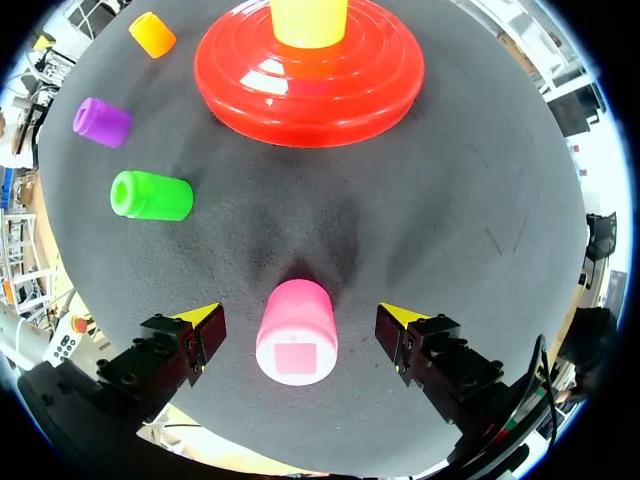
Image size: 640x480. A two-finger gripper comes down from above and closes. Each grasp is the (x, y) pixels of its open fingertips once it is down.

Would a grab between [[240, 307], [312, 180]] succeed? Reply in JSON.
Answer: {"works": false, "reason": "slips"}

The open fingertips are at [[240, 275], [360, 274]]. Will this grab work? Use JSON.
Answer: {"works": false, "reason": "slips"}

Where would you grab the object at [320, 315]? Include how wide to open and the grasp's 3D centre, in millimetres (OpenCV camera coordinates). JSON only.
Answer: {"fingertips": [[246, 314], [352, 327]], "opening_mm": 55, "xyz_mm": [-4, 45, 101]}

